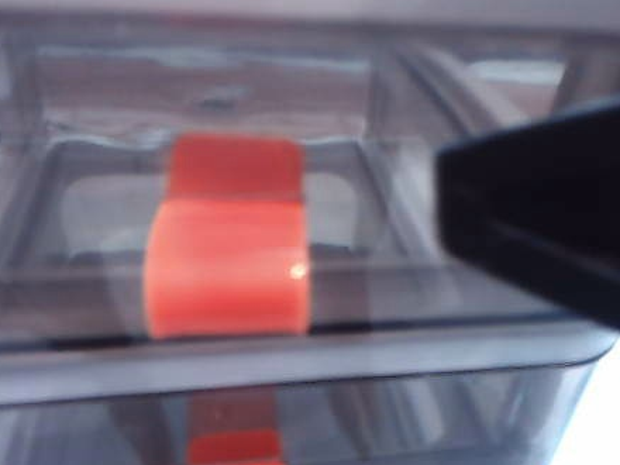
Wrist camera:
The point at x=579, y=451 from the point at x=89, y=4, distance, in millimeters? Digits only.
207
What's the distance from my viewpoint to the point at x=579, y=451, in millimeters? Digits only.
216
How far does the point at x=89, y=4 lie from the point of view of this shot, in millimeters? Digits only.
88
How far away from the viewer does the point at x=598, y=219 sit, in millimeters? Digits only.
58
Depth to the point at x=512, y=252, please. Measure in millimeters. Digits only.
64
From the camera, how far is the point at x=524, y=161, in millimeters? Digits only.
62
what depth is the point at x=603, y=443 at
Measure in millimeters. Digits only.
220
